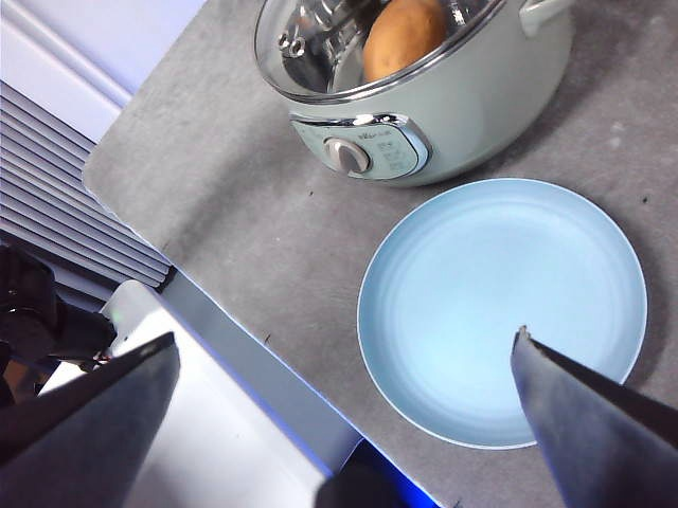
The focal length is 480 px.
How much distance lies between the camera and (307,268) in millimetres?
467

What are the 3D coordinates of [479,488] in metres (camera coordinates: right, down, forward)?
(0.086, 0.155, 0.315)

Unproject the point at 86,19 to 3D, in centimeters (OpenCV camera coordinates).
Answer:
(-69.6, -62.2, 127.6)

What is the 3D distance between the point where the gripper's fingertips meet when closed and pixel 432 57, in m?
0.240

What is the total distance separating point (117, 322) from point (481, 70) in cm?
52.4

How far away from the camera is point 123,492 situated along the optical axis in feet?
0.341

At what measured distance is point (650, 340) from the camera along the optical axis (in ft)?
0.994

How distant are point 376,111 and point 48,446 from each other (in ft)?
0.983

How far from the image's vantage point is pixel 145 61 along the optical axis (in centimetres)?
142.9

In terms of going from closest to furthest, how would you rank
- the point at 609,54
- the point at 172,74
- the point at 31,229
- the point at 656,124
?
1. the point at 656,124
2. the point at 609,54
3. the point at 172,74
4. the point at 31,229

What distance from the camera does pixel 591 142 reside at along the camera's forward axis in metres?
0.377

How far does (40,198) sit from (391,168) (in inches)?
53.08

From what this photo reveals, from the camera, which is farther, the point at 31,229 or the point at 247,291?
the point at 31,229

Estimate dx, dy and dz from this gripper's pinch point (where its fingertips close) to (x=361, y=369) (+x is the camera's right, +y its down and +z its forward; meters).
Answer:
(0.012, 0.071, 0.259)

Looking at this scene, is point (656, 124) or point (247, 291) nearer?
point (656, 124)

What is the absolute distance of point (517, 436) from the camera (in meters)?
0.305

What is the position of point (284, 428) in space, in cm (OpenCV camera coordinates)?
(-5.9, 16.4, 44.6)

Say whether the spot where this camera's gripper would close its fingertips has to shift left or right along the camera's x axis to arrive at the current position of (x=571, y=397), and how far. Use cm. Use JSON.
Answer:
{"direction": "right", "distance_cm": 4.9}

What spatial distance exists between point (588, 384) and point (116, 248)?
66.85 inches

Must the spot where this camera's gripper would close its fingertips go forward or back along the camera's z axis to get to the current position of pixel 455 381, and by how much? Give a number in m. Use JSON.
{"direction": "forward", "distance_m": 0.215}

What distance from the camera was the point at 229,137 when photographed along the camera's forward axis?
62.3cm

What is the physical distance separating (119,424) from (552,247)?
32.4cm

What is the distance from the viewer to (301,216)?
50.1 cm

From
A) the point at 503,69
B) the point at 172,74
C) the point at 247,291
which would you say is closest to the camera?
the point at 503,69

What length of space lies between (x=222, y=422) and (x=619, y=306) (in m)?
0.360

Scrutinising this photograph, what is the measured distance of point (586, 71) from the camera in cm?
40.6

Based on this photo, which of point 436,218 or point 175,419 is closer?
point 436,218
